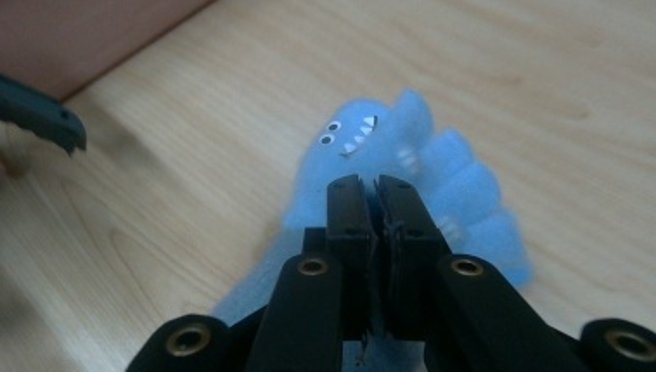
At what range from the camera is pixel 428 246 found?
0.076 meters

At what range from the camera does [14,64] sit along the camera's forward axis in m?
0.208

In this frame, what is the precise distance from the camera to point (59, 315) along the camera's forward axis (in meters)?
0.174

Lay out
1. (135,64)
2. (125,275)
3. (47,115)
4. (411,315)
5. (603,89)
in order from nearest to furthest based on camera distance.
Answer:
1. (411,315)
2. (47,115)
3. (125,275)
4. (603,89)
5. (135,64)

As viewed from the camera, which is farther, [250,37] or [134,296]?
[250,37]

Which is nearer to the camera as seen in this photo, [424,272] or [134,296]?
[424,272]

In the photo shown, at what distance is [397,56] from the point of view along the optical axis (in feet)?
0.822

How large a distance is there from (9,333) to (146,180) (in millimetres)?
92

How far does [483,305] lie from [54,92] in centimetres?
27.3

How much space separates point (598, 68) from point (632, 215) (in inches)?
4.14

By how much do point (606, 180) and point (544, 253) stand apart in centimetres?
5.9

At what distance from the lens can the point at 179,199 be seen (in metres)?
0.202

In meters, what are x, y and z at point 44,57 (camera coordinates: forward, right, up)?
(0.217, -0.164, 0.074)

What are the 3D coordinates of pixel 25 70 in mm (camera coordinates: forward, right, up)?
(213, -171, 66)

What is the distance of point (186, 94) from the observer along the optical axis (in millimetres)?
242

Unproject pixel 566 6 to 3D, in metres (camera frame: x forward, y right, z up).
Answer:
(0.270, 0.172, 0.130)

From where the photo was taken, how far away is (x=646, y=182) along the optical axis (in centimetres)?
19.4

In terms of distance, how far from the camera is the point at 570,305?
0.165 metres

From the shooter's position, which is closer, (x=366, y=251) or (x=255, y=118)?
(x=366, y=251)

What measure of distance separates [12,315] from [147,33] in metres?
0.188

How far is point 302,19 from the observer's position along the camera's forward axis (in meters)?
0.273

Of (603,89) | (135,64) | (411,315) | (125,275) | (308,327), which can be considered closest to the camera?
(308,327)

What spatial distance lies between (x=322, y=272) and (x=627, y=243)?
0.181 m
